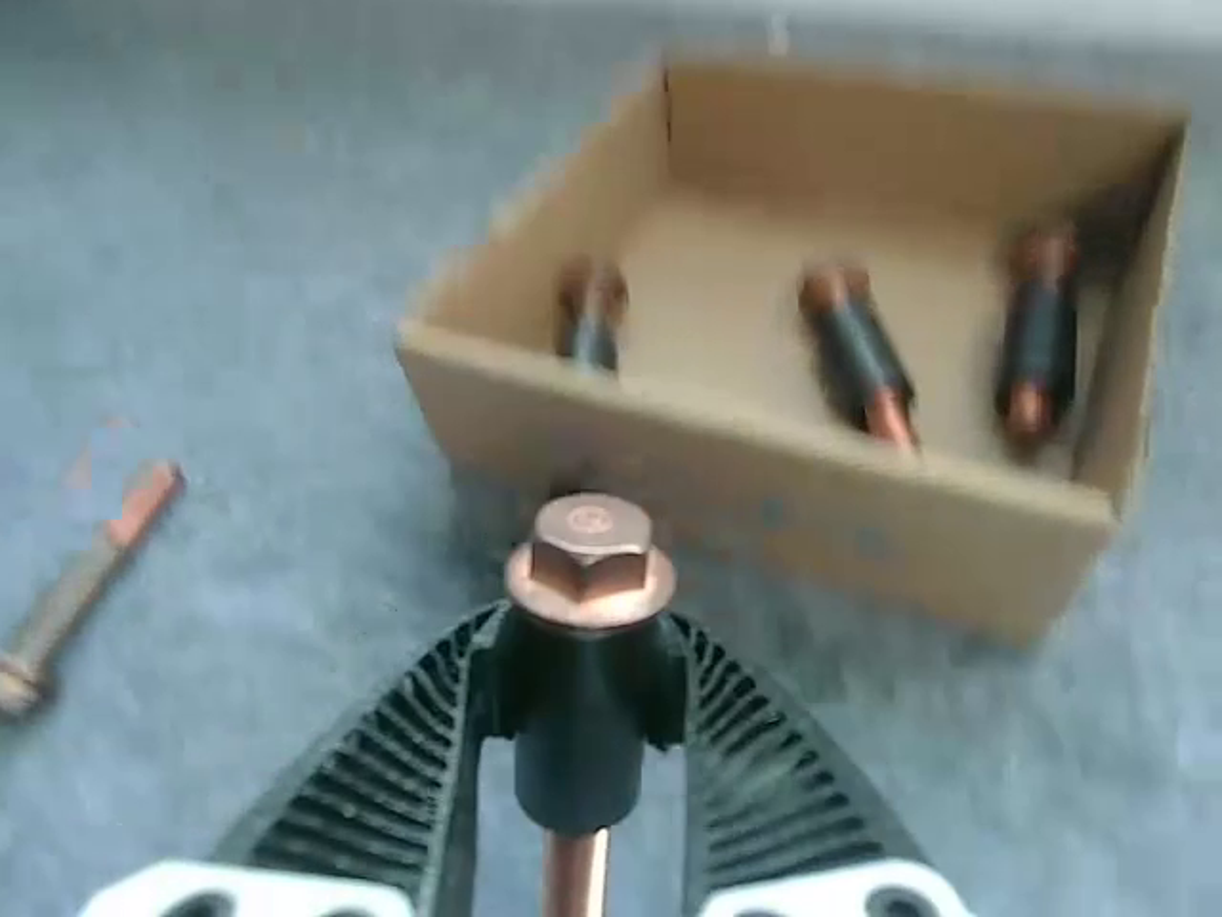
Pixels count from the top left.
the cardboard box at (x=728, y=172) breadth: 158 millimetres.
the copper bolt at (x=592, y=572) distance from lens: 103 millimetres.
